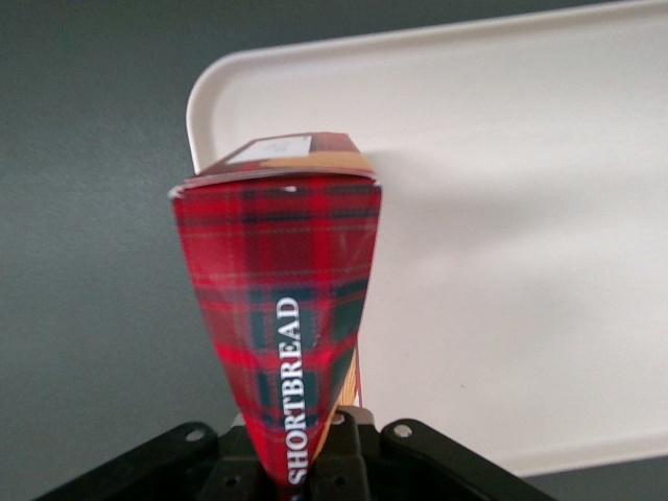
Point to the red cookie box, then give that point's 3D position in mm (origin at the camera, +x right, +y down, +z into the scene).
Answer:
(277,271), at (-11, 3, 77)

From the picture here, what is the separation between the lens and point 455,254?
23.7cm

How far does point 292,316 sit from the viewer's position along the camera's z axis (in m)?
0.08

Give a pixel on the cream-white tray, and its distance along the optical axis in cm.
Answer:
(522, 209), 23.4 cm

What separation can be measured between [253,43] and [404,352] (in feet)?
0.64

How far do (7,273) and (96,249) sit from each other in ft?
0.17

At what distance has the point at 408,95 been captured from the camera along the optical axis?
0.723 feet

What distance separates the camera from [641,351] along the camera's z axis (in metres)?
0.25

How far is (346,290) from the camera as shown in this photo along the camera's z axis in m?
0.08

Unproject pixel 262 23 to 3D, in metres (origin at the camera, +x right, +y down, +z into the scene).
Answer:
(-0.039, -0.123, 0.213)

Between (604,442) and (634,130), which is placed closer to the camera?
(634,130)

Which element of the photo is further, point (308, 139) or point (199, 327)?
point (199, 327)

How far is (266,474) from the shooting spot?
0.292 ft

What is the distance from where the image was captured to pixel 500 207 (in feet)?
0.76

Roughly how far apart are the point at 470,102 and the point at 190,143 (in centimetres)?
15.5

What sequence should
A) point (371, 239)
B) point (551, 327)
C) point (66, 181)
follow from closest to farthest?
point (371, 239)
point (66, 181)
point (551, 327)

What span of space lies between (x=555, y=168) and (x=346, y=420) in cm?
19.4

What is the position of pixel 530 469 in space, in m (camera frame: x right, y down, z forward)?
(0.127, 0.140, 0.264)

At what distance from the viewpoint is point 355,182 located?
0.08 meters
